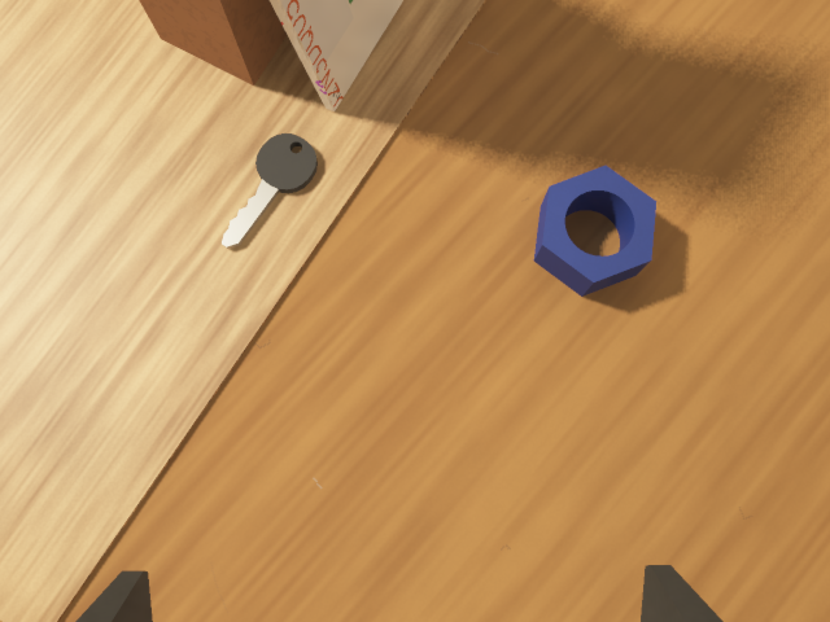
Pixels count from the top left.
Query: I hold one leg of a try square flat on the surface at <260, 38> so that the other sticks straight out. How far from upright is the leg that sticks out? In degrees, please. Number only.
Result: 90
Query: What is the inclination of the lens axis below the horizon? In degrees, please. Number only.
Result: 77
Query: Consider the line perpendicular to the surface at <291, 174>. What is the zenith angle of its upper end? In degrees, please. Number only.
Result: 0
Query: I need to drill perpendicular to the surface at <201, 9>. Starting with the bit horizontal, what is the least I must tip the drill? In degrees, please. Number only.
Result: 0
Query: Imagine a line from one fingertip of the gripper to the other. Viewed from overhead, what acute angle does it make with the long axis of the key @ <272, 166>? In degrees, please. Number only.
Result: 47
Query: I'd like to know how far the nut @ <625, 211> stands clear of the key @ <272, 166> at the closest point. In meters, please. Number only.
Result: 0.07
